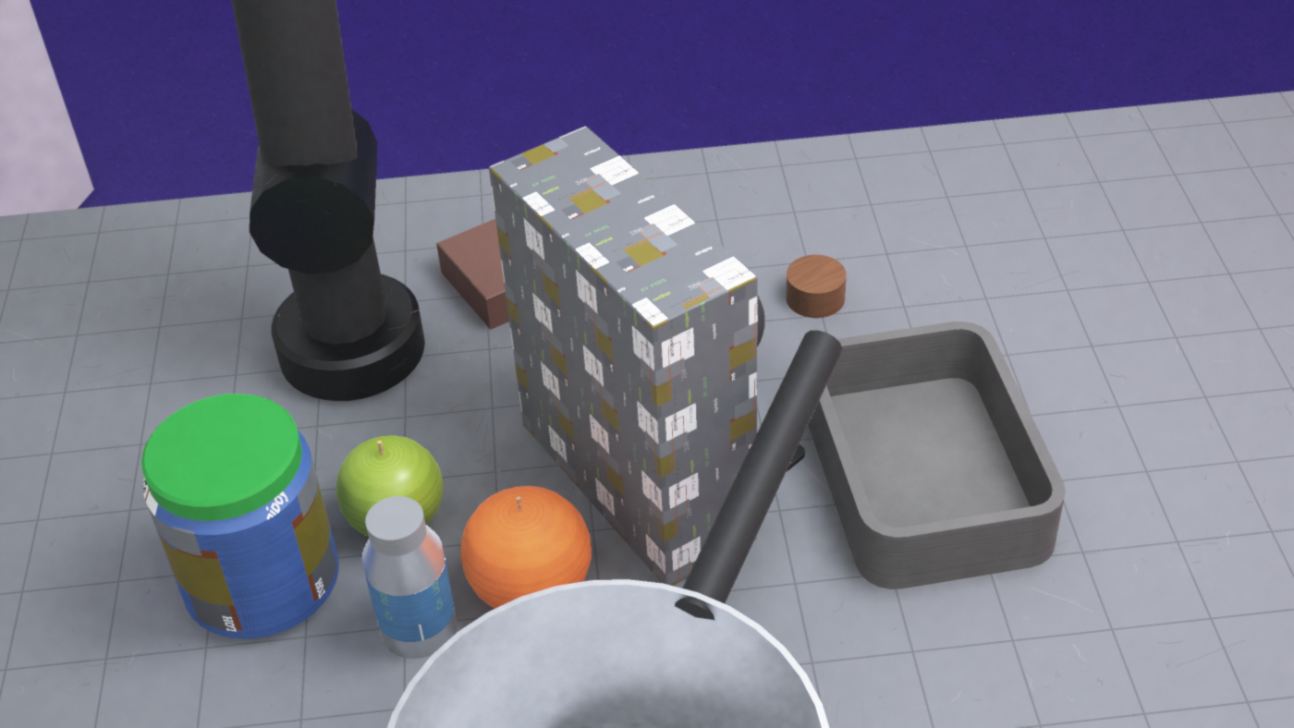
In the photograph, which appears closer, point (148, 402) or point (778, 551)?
point (778, 551)

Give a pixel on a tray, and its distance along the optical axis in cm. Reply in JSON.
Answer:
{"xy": [934, 458], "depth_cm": 100.3}

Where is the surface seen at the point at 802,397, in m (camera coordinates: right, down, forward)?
(0.080, 0.017, 0.857)

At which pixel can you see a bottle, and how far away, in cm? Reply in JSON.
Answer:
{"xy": [408, 579], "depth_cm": 87.2}

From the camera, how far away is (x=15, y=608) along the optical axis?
0.954 meters

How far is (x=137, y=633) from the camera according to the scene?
0.937 meters

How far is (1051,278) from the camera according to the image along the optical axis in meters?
1.121

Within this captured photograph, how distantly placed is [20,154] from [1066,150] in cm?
189.3

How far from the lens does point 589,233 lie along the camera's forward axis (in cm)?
85.8

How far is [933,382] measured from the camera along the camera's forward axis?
1050mm

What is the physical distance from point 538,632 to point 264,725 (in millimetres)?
179

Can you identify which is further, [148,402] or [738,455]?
[148,402]

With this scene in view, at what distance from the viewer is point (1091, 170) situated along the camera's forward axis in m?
1.204

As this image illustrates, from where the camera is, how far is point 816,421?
100.3 cm

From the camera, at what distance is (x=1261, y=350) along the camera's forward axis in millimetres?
1062

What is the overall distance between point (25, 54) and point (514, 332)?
6.148 ft

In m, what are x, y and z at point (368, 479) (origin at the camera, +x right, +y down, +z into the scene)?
(-0.157, 0.065, 0.943)

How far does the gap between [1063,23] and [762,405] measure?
2.218 meters

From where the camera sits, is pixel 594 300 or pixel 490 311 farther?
pixel 490 311
